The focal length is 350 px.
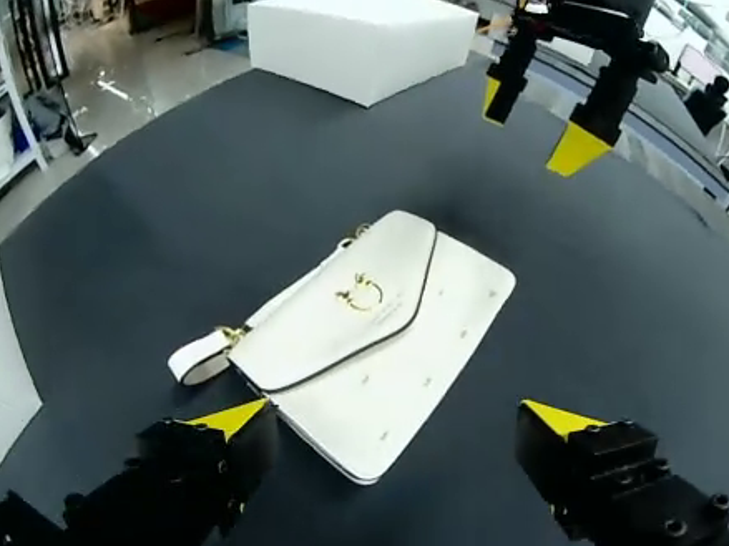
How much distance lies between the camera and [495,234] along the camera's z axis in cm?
39.0

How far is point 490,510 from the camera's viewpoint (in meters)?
0.219

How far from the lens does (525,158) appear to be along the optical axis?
0.500 meters

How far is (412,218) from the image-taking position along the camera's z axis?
12.30 inches

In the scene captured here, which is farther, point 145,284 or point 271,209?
point 271,209

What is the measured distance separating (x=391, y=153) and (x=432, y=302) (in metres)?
0.273

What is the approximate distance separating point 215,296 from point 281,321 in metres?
0.105

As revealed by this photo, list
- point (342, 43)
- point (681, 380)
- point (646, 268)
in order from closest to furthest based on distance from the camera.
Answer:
point (681, 380) → point (646, 268) → point (342, 43)

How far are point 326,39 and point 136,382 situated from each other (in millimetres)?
544

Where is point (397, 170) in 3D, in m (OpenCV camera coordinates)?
(0.041, -0.133, 0.441)

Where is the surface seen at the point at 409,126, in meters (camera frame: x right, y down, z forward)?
(0.066, -0.227, 0.510)

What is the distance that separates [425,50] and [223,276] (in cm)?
52.2

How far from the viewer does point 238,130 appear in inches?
18.55

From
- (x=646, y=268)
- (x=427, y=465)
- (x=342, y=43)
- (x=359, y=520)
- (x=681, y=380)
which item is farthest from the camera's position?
(x=342, y=43)

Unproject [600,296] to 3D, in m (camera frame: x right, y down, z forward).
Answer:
(0.282, 0.026, 0.353)

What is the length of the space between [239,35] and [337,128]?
361.9 cm

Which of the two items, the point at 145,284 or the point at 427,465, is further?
the point at 145,284

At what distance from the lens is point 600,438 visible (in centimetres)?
6.4

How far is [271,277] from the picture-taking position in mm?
328

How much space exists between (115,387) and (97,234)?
20.5 centimetres

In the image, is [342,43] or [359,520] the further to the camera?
[342,43]

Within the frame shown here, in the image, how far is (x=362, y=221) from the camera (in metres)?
0.380

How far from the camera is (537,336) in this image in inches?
12.45
